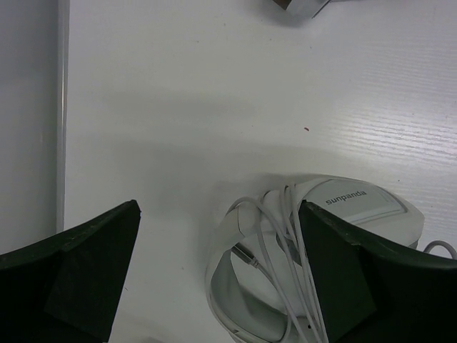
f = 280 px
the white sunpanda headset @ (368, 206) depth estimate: 21.1 cm
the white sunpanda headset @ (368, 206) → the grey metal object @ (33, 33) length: 44.3 cm
